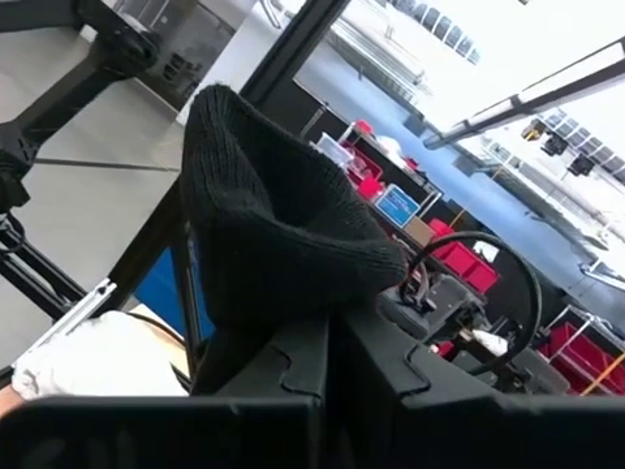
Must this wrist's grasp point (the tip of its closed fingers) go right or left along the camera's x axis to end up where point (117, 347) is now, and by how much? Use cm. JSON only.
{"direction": "left", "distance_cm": 23.7}

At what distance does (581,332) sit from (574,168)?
1.593 metres

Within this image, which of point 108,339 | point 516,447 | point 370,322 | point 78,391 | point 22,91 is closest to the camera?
point 516,447

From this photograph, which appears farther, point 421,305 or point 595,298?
point 595,298

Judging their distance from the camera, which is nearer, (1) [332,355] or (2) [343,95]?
(1) [332,355]

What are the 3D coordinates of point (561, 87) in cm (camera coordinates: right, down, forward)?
(123.8, -73.1, 217.1)

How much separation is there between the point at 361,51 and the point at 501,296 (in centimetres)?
287.3

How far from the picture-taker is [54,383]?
442 mm

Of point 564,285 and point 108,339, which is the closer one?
point 108,339

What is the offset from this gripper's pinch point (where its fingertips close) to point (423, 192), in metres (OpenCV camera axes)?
(0.955, -0.387, 3.620)

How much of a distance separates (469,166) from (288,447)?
15.540ft

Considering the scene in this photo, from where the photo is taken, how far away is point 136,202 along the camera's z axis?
3.220 metres

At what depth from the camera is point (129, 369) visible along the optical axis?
18.44 inches

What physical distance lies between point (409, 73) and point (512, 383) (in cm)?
314.5

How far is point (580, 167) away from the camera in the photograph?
3.885 meters

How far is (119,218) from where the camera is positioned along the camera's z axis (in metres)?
2.834

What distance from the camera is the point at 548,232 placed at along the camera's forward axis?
441.6 centimetres

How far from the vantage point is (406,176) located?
3698 mm

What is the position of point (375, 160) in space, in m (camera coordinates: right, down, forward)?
(0.536, -0.635, 3.681)

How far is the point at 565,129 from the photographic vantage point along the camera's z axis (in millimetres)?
3645

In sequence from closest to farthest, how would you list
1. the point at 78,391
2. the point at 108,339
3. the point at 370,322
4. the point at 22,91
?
the point at 370,322 → the point at 78,391 → the point at 108,339 → the point at 22,91

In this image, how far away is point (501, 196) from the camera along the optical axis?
442.6 centimetres

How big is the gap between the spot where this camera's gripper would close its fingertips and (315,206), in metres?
0.026

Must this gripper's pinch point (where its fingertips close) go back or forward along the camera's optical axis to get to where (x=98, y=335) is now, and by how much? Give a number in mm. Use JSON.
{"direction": "forward", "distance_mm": 387}

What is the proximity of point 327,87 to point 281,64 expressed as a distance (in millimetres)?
4232

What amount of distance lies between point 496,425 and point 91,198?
10.360ft

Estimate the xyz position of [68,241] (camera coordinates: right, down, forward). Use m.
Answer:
(-1.336, 0.039, 2.201)
